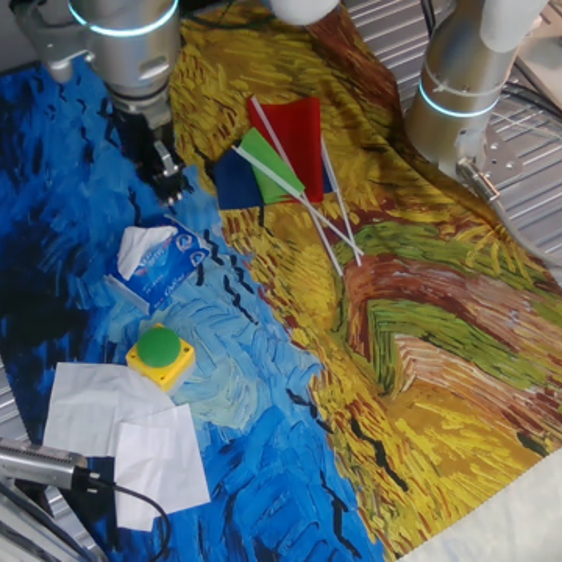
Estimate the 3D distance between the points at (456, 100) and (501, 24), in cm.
15.7
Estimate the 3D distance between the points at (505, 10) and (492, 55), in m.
0.091
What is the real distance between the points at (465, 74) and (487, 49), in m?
0.054
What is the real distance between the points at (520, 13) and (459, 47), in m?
0.095
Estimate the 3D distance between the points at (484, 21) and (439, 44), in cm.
10.5
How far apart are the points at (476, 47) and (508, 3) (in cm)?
9.0
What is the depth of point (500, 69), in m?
1.009
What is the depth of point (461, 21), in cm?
95.7
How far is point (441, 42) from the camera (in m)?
1.012
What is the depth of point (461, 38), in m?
0.972
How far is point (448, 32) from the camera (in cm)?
99.0
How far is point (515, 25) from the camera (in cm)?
93.2
